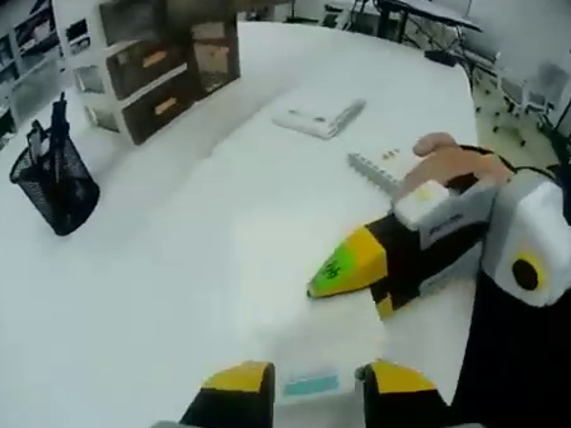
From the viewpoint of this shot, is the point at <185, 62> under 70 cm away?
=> yes
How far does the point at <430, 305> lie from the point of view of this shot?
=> 17.6 cm
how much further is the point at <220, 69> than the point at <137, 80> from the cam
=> 11.7 cm
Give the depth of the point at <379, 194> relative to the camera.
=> 24.9 cm
